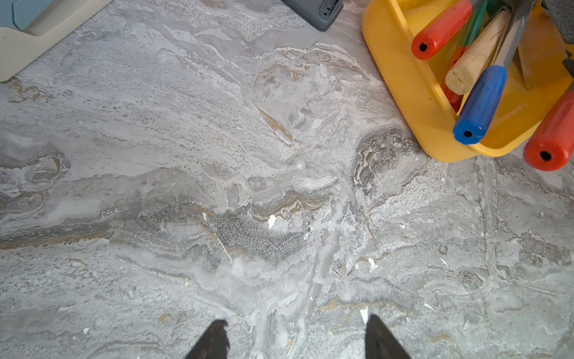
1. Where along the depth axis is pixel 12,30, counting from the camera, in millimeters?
195
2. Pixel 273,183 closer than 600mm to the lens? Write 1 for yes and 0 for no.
1
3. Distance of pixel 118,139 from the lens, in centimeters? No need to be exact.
23
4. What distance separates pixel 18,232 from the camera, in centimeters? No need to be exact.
19
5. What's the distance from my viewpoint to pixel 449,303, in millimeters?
286
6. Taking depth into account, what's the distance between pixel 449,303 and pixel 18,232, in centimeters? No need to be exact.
40
